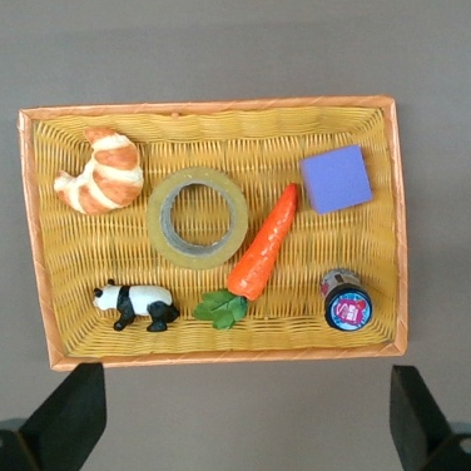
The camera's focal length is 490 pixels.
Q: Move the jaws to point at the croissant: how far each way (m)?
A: Go 0.171 m left and 0.060 m up.
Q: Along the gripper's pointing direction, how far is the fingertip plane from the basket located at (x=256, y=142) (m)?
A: 0.411 m from the fingertips.
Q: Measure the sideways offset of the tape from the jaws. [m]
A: My estimate is 0.084 m left.
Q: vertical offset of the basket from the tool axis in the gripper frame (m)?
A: 0.106 m up in the tool frame.
